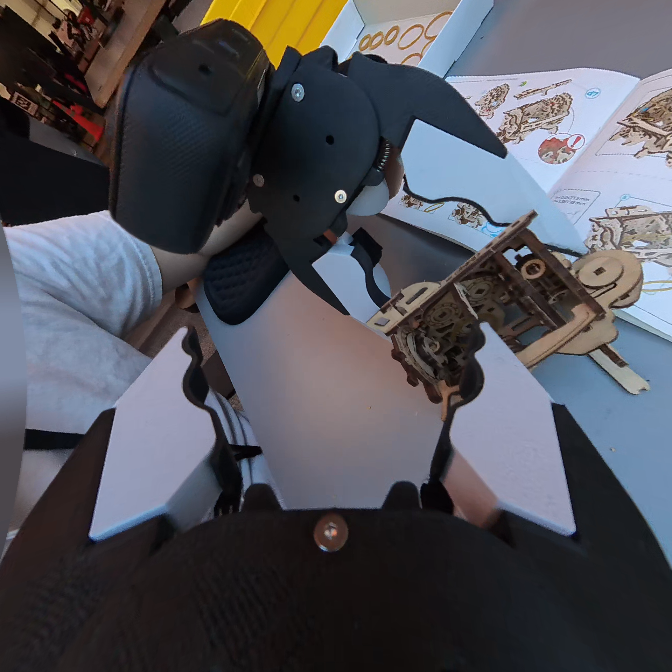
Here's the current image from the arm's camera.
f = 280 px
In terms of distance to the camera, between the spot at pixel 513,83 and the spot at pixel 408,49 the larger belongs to the spot at pixel 408,49.
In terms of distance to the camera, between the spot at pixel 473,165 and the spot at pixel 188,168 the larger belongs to the spot at pixel 473,165.
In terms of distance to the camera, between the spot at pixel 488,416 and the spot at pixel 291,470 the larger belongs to the spot at pixel 291,470.
